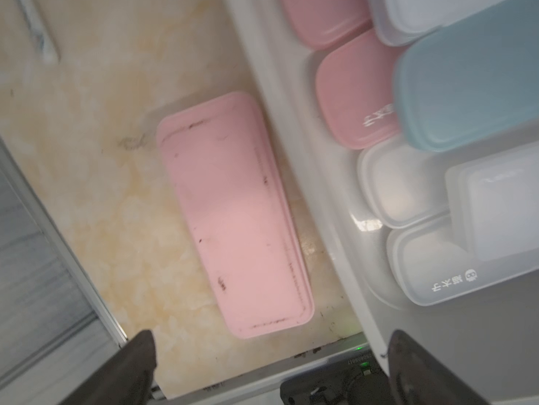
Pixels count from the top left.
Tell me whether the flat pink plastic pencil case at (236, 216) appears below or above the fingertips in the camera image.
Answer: above
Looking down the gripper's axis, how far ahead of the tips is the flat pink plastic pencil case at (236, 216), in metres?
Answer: 0.119 m
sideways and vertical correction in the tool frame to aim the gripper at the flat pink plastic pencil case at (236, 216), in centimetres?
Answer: left by 2.4 cm, down by 2.1 cm
